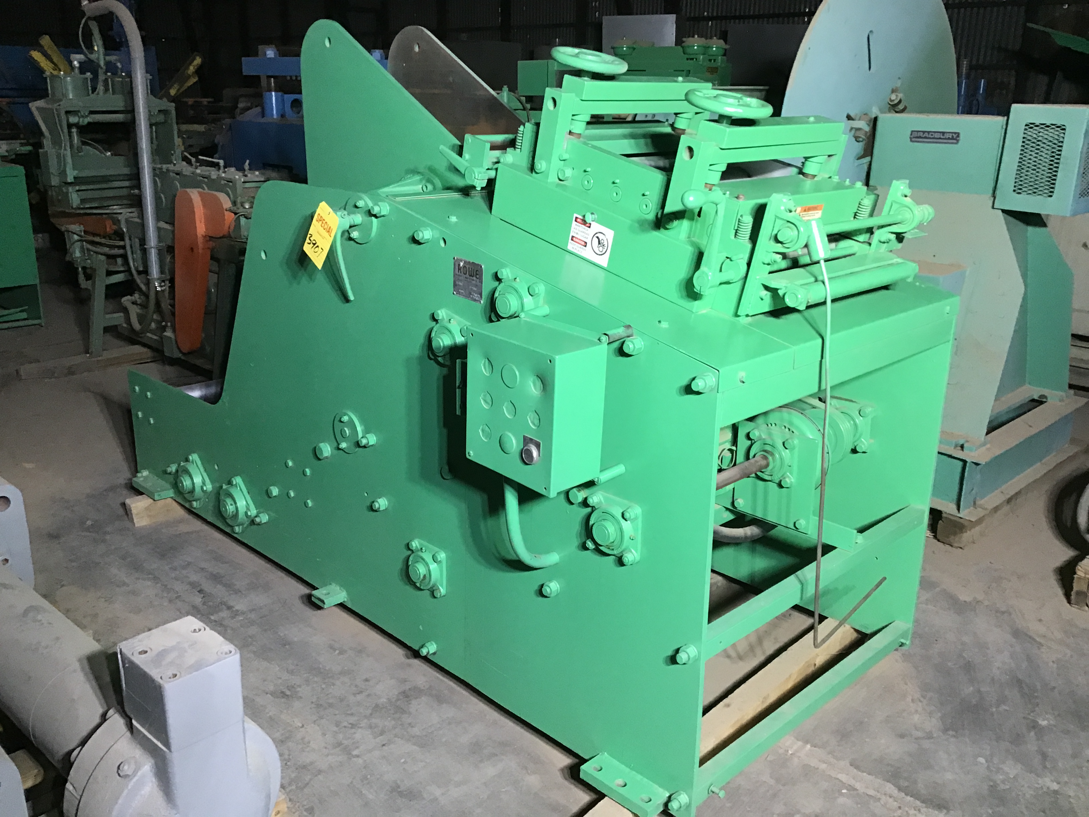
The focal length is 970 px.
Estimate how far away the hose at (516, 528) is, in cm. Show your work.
Edge pixels: (503, 480), (554, 564)
Actual size ~ 18.2 cm
Apparent size = sqrt((554 - 503)**2 + (564 - 480)**2) = 98 px
Depth = focal length * actual size / apparent size = 970 * 18.2 / 98 = 180.1 cm
